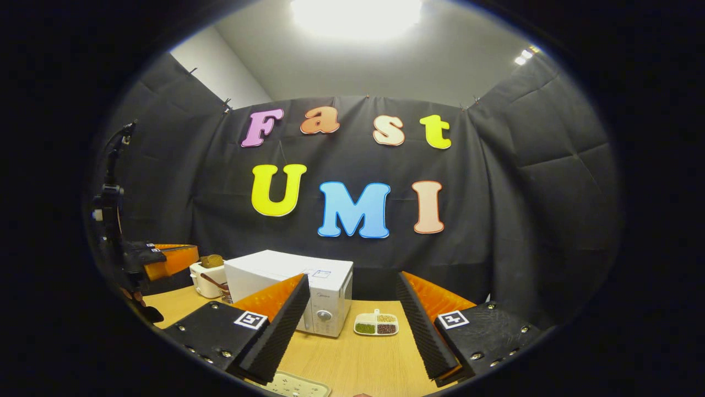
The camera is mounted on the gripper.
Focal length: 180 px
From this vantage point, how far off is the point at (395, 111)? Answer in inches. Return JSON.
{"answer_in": 36.5}
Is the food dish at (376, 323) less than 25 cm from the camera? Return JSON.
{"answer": false}
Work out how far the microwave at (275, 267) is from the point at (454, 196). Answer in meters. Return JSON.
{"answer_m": 0.877}
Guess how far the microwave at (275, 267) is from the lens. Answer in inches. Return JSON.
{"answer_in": 19.5}
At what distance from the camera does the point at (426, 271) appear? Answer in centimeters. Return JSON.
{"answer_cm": 77.1}
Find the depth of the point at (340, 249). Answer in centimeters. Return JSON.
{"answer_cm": 82.6}
